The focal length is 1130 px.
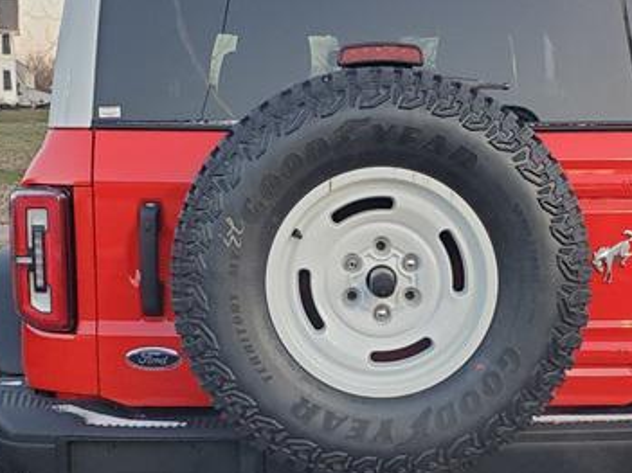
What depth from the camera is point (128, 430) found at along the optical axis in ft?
9.31

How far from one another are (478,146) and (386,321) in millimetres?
472

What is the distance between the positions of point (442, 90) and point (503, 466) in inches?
37.1

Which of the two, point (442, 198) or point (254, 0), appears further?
point (254, 0)

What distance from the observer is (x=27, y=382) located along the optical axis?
3.07m

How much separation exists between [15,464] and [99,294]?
48cm

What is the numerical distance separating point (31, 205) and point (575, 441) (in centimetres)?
150

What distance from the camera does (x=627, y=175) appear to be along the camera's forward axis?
2896 mm

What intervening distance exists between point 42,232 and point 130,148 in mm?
312

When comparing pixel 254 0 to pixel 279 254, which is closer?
pixel 279 254

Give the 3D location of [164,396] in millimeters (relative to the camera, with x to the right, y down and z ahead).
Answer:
(-394, 419, 2958)

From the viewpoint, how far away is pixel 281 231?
8.71ft

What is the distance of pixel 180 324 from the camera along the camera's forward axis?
8.77 ft

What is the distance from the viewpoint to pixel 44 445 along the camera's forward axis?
286cm

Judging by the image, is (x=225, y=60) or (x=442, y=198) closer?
(x=442, y=198)

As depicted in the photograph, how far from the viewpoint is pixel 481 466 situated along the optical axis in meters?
2.77

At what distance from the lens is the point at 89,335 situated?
296 cm

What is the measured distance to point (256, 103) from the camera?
3113 mm

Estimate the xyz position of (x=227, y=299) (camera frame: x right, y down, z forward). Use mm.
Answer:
(-203, 146, 2620)

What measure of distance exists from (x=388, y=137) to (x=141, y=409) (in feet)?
3.27

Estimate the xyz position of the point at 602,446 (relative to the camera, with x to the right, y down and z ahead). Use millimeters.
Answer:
(718, 528, 2782)
